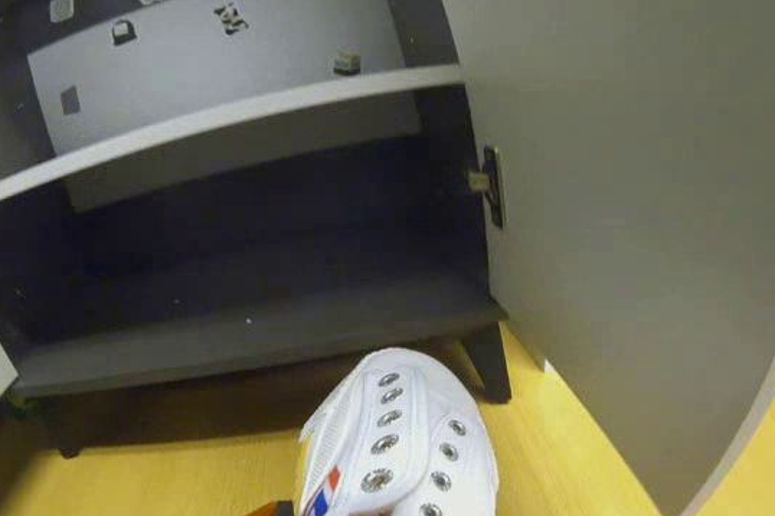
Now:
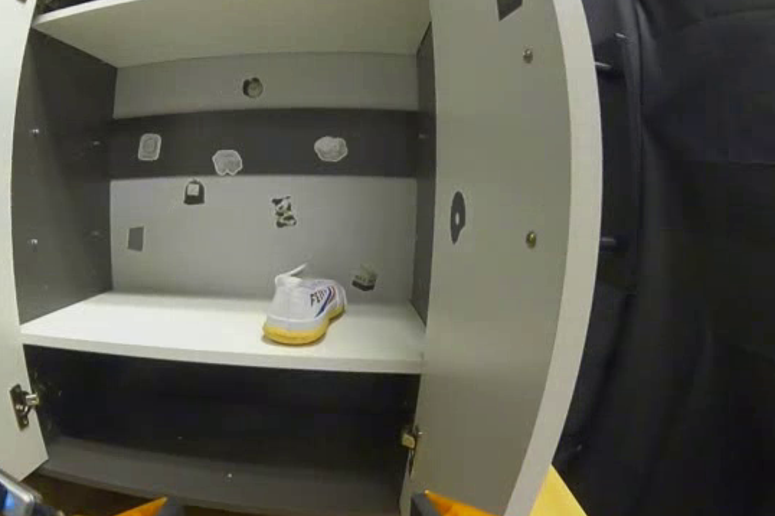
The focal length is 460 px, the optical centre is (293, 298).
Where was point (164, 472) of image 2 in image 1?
[169, 343]
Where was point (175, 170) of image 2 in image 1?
[95, 19]
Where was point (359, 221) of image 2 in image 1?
[320, 8]
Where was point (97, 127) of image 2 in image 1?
out of view
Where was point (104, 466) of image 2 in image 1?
[95, 361]
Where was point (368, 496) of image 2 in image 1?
[441, 297]
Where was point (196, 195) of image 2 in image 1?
[126, 33]
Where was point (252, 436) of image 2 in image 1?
[270, 277]
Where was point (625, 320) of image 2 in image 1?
hidden
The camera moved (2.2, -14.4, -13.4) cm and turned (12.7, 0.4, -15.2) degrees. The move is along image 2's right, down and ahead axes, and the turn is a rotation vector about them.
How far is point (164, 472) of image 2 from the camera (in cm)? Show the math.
Match in image 1: (169, 343)
Lens distortion: too large to triangulate
Depth ≈ 52.4 cm
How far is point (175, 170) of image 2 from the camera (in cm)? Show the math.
Match in image 1: (95, 19)
Lens distortion: too large to triangulate
Depth ≈ 70.4 cm
